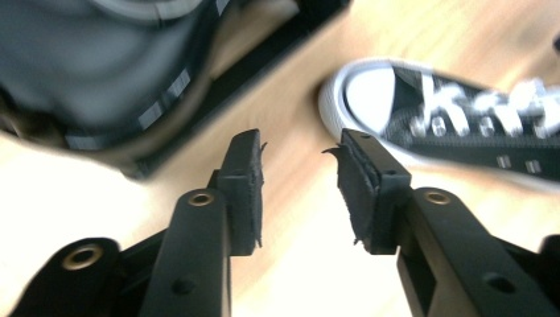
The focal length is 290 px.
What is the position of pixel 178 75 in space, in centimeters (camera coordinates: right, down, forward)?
(-5.2, -4.3, 14.8)

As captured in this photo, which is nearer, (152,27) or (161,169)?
(152,27)

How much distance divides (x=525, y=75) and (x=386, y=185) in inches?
12.86

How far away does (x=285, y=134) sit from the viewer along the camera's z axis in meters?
0.260

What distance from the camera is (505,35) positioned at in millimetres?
304

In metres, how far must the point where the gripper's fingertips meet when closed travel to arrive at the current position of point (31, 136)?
0.120

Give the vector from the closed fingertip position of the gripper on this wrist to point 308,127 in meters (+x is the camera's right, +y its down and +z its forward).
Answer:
(0.016, -0.031, 0.152)

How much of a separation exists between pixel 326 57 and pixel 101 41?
0.194 m

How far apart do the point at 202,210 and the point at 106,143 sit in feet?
0.323

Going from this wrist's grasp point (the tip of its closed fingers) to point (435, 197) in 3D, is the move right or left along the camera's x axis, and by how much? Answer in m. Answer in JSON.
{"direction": "right", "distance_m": 0.032}

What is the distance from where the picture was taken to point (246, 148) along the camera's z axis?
0.098 meters

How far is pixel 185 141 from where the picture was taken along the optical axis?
0.812ft

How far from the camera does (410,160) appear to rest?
0.238 meters

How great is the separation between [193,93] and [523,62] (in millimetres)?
343

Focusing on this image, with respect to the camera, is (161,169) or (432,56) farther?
(432,56)

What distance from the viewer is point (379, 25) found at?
11.43 inches

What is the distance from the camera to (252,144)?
3.99 inches

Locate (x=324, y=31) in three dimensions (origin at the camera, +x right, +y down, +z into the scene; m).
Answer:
(0.044, -0.127, 0.283)

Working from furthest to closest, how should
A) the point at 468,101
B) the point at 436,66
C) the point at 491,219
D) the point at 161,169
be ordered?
the point at 436,66 > the point at 491,219 > the point at 161,169 > the point at 468,101

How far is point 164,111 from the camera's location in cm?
14.4

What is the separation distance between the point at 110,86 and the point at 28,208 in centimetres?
15.9

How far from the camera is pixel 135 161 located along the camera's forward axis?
221 mm

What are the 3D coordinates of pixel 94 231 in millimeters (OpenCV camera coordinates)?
(-150, 59, 231)

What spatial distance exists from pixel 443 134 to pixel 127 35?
0.728 ft

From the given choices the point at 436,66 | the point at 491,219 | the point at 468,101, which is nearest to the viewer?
the point at 468,101

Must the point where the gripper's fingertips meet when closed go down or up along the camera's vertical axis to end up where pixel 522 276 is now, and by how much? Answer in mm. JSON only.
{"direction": "down", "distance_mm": 19}

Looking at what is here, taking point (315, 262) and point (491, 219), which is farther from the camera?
point (491, 219)
